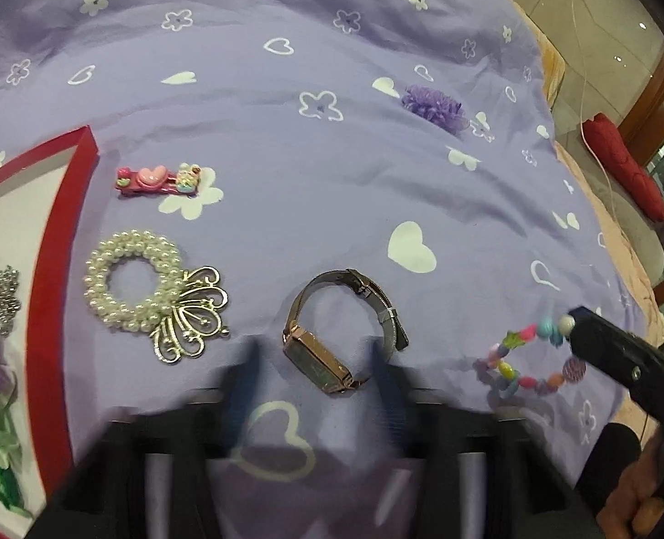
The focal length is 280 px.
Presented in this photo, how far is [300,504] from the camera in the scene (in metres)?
0.091

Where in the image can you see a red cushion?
(624,167)

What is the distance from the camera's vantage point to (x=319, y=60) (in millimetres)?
278

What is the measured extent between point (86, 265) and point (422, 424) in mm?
171

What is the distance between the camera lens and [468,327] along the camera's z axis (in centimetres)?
16.3

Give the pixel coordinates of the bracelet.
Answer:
(529,363)

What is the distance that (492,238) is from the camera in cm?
21.2

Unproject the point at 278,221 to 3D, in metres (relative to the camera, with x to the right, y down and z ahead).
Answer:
(-0.032, -0.028, 0.163)

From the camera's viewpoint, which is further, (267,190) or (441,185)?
(441,185)

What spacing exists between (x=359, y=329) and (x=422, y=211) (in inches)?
4.21

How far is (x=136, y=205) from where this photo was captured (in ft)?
0.472

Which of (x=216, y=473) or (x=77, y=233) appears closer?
(x=216, y=473)

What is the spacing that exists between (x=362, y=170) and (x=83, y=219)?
0.202 metres

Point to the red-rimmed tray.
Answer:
(60,245)

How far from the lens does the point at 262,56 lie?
249 mm

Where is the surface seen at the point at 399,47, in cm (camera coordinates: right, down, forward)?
(11.6, -36.2, 34.6)

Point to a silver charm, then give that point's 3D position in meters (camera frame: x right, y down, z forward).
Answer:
[144,291], at (-0.095, 0.011, 0.121)

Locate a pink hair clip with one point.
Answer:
(159, 180)

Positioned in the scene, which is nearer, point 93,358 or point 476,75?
point 93,358

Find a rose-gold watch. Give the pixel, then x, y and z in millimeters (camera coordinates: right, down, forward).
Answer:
(328, 337), at (-2, 34, 138)

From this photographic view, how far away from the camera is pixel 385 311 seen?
14.9 cm

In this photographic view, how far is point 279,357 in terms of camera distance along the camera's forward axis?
12.6 centimetres
